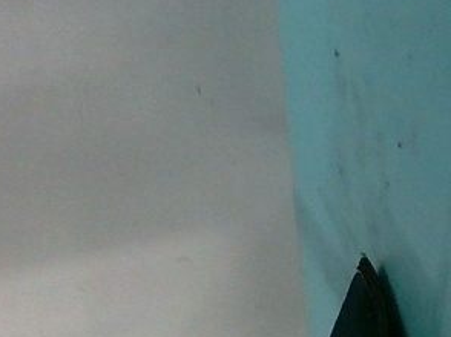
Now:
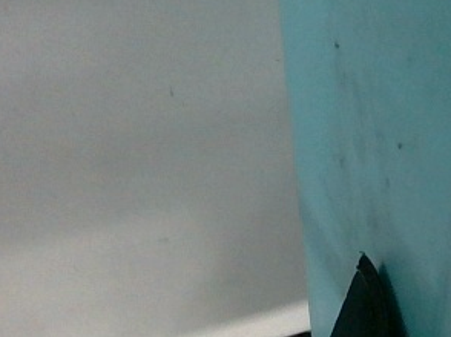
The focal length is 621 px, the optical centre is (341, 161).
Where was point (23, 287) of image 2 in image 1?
[22, 308]
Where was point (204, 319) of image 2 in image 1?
out of view
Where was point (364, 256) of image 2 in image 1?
on the gripper
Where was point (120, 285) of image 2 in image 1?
[133, 309]
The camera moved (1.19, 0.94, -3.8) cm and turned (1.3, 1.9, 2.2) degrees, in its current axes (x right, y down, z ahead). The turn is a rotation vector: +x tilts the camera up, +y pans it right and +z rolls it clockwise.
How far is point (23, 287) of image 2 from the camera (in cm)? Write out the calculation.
Same point in image 1: (22, 308)
Lens distortion: small
Without the rotation = (22, 308) rotated by (-1.3, -1.9, -2.2) degrees = (0, 339)
Disparity in y = 339 − 287 = 52 px
Pixels from centre = 339 − 161 = 178 px
Depth = (focal length × move down − pixels from centre × move ahead) / disparity = (621 × 0.94 − 178 × (-3.8)) / 52 = (583.74 − (-676.4)) / 52 = 1260.14 / 52 = 24.2 cm
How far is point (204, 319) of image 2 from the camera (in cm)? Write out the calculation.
Same point in image 1: out of view, so can't triangulate
Depth by eye ≈ 27.8 cm
